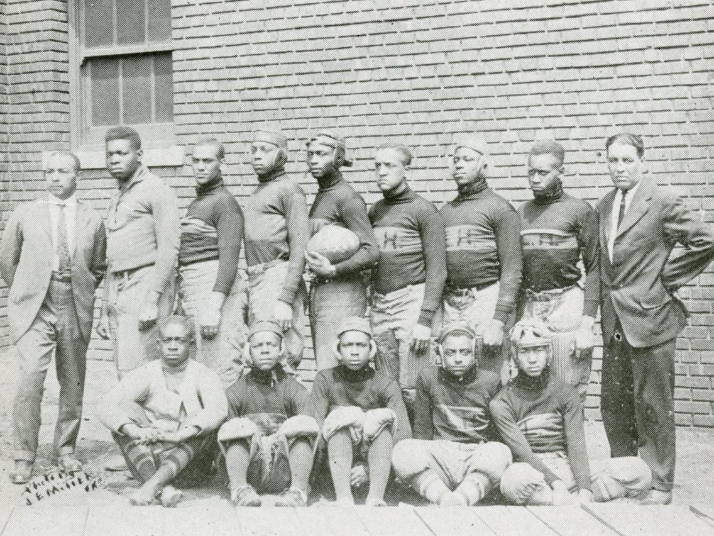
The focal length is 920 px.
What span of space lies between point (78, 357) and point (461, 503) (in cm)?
254

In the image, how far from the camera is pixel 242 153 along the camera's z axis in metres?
7.62

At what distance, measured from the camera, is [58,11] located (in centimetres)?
826

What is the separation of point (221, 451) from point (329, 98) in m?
3.35

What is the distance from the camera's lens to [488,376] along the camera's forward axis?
494 centimetres

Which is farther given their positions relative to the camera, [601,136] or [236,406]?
[601,136]

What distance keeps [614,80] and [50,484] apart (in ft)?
14.9

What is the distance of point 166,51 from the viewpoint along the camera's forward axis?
316 inches

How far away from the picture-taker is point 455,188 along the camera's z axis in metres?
6.92

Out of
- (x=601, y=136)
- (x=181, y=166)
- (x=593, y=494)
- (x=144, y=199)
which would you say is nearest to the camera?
(x=593, y=494)

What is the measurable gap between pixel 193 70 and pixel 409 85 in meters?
1.91

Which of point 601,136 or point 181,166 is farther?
point 181,166

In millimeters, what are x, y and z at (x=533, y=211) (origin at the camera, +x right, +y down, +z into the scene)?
(978, -311, 5100)

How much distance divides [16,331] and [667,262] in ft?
12.1

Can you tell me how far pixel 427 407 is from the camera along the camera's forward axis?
16.2 ft

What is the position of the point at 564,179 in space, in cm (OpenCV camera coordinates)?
(150, -64, 666)

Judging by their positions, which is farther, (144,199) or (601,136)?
(601,136)

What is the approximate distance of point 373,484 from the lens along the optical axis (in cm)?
469

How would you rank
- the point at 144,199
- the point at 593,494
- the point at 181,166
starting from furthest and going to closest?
1. the point at 181,166
2. the point at 144,199
3. the point at 593,494

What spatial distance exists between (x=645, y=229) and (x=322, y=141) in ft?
5.98

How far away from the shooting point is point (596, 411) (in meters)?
6.68

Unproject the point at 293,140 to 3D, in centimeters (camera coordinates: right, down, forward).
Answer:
(-51, -103, 743)

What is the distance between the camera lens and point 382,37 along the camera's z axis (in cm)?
709
